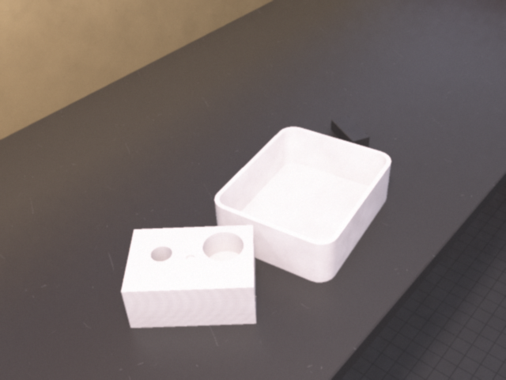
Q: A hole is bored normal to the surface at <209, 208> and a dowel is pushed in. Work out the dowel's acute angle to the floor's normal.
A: About 0 deg
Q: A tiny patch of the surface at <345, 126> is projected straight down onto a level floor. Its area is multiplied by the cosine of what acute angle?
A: About 1 deg
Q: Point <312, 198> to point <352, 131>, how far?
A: About 16 centimeters
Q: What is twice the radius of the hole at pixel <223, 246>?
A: About 5 centimeters
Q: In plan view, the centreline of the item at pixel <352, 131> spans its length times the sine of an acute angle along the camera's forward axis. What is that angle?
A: About 67 deg
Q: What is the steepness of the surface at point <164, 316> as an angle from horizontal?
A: About 90 deg
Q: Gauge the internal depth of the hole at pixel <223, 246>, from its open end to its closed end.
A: About 3 centimeters
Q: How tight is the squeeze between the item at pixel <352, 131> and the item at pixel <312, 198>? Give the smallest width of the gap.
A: About 6 centimeters
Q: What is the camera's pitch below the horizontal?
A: About 39 deg
